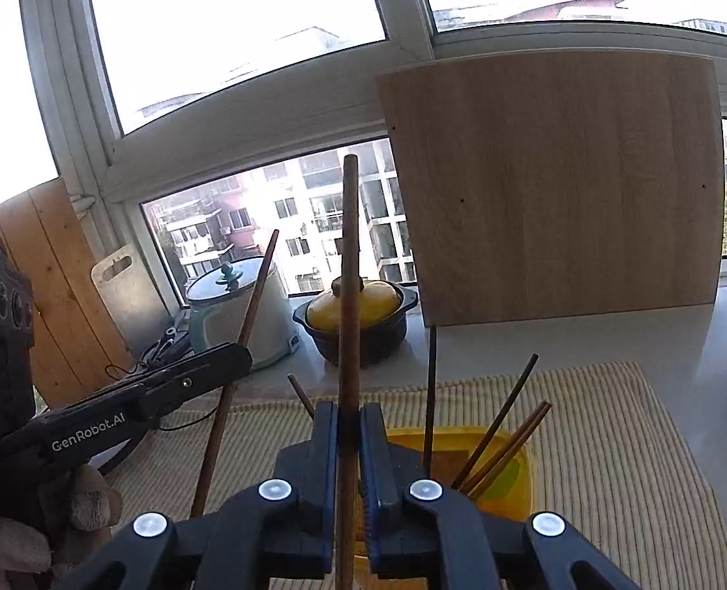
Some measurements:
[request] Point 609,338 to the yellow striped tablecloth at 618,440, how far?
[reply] About 20.4 cm
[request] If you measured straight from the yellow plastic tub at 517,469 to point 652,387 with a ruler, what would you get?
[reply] About 31.1 cm
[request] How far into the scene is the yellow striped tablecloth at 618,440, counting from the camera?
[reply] About 35.7 cm
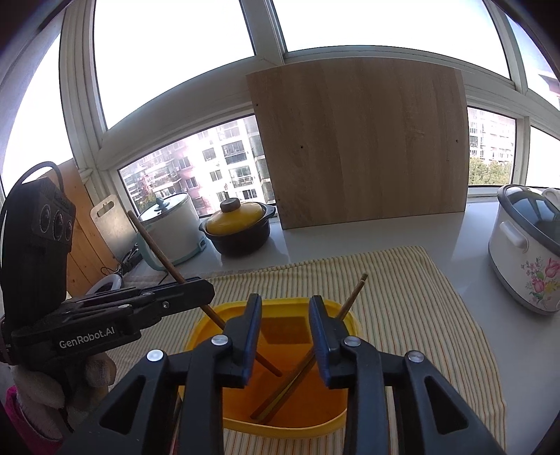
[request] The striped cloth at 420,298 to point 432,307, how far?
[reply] About 2.7 cm
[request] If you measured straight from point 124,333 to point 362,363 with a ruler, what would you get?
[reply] About 10.7 cm
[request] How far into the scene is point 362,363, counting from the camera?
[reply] About 6.5 cm
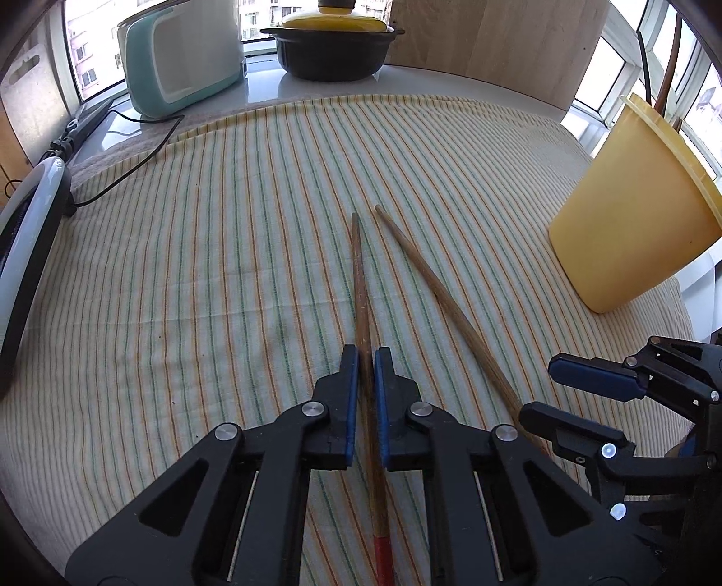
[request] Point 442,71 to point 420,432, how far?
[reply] About 54.6 cm
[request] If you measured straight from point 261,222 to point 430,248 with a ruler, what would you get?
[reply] About 10.5 cm
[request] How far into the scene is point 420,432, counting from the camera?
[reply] About 7.3 cm
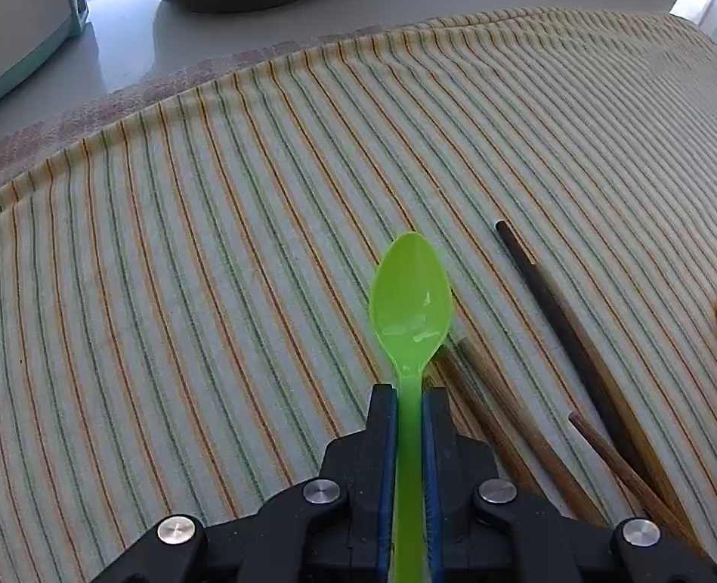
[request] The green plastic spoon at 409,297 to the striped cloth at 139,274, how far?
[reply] About 9.4 cm
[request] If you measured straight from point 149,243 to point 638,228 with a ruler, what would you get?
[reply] About 20.3 cm
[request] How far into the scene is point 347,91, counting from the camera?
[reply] About 20.5 cm
